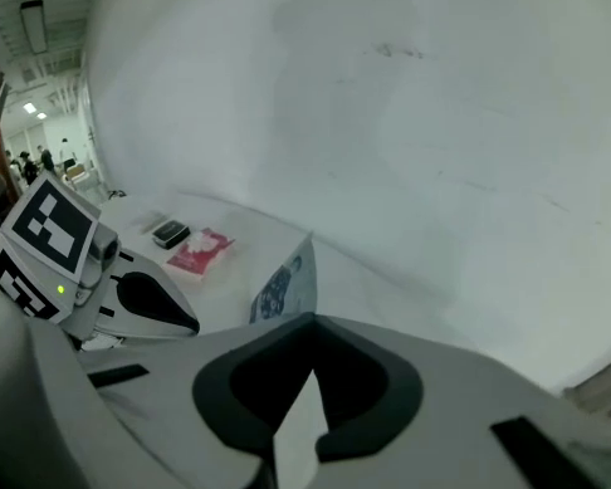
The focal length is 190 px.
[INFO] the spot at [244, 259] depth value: 32.5 cm
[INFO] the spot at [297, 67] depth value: 20.6 cm
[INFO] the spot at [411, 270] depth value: 29.2 cm
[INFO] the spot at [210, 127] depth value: 36.6 cm
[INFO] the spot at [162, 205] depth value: 46.6 cm
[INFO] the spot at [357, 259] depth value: 33.4 cm
